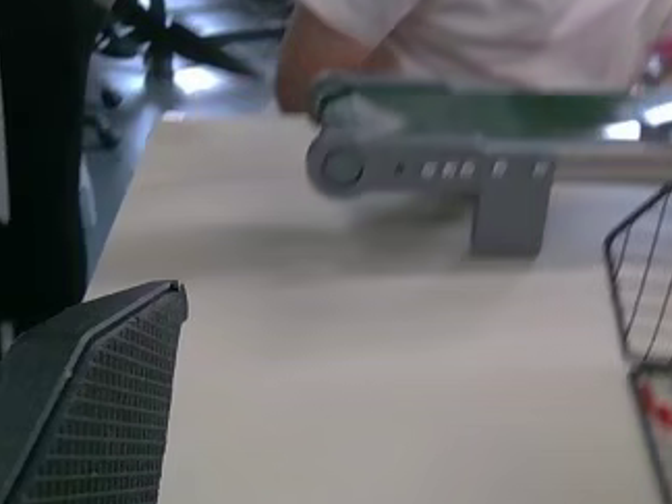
| 3D dist the point at (x=370, y=65) to the point at (x=656, y=21) | 13.7 inches |
| nearer to lens (the point at (x=473, y=291) / the point at (x=523, y=46)) | the point at (x=473, y=291) |
| Distance (the point at (x=569, y=30), the point at (x=629, y=376)) | 21.0 inches |
| farther item, the point at (x=656, y=21) vs the point at (x=127, y=343) | the point at (x=656, y=21) |
| distance from the point at (x=523, y=46) to the point at (x=127, y=343) | 31.9 inches |
| the point at (x=370, y=65) z-depth | 31.4 inches |
| depth reading for the point at (x=629, y=376) | 15.4 inches |
